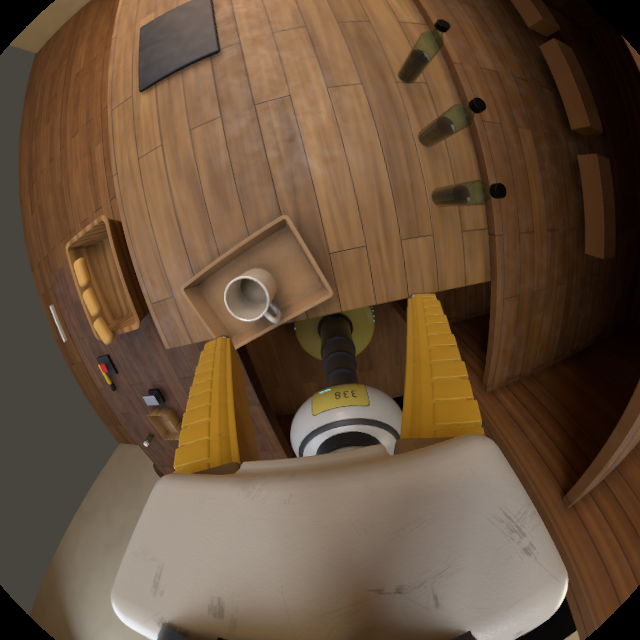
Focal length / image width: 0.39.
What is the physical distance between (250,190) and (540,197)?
72.6cm

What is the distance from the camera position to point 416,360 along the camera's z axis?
0.091m

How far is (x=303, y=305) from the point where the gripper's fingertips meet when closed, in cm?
35.9

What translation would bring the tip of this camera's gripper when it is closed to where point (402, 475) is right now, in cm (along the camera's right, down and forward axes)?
(1.5, 2.0, -13.0)

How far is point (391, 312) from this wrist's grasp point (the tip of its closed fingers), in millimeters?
1548

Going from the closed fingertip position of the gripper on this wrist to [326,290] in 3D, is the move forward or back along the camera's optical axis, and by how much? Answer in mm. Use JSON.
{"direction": "forward", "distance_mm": 351}

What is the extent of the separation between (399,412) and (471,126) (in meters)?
0.753

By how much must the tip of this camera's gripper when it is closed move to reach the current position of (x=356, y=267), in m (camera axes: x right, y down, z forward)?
(0.079, -0.123, 0.364)

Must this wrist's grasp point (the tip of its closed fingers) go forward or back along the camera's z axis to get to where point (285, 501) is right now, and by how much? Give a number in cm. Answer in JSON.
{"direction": "back", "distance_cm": 13.0}

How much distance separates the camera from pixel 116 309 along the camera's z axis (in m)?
0.745

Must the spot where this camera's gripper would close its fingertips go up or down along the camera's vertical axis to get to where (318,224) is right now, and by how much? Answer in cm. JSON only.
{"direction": "up", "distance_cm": 20.8}

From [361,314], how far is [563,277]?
100.6 cm

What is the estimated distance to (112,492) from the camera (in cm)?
157.7

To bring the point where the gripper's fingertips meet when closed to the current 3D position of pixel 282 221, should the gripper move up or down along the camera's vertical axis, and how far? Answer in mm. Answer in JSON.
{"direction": "up", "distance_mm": 200}

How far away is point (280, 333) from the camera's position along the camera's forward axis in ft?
5.570

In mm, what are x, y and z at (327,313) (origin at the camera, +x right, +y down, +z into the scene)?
(17, -15, 573)

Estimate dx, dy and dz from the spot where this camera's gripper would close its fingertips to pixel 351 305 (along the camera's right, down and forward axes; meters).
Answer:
(0.071, -0.042, 0.398)

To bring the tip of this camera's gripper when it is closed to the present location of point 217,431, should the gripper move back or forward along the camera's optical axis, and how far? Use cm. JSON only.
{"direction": "back", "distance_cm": 9.2}

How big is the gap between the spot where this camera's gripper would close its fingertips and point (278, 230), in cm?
39.4

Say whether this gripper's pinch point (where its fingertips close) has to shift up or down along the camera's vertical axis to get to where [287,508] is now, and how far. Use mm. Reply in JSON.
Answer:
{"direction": "down", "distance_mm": 26}
